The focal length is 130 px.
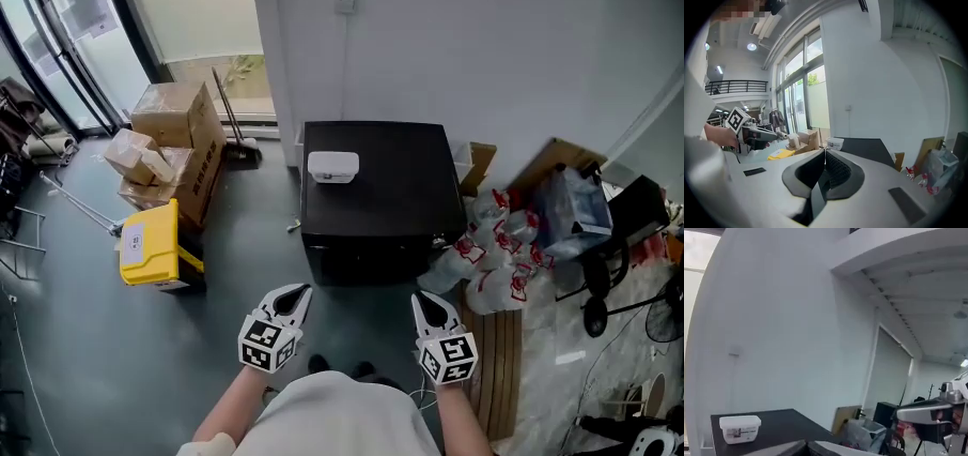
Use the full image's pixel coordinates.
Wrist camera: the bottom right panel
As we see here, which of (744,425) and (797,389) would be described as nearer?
(744,425)

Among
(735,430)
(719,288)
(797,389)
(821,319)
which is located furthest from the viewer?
(821,319)

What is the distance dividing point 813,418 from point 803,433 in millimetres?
936

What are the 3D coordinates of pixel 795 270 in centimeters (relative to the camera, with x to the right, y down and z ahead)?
(-29.1, -74.4, 130.2)

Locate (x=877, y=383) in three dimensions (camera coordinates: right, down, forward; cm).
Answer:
(118.9, 87.8, 278.0)

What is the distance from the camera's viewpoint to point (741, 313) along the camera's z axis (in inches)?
37.18

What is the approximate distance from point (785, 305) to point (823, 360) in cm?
72.6

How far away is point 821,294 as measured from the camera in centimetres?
152.9

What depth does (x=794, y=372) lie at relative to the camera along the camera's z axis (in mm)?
1244

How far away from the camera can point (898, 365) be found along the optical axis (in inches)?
147.73

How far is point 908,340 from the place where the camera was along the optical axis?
3.834m

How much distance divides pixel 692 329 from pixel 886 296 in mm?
2784

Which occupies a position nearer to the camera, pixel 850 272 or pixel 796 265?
pixel 796 265

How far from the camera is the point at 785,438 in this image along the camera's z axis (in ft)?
1.576

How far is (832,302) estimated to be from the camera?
5.402 feet

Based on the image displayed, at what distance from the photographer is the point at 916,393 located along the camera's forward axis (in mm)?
4856

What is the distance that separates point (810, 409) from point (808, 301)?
1.207m
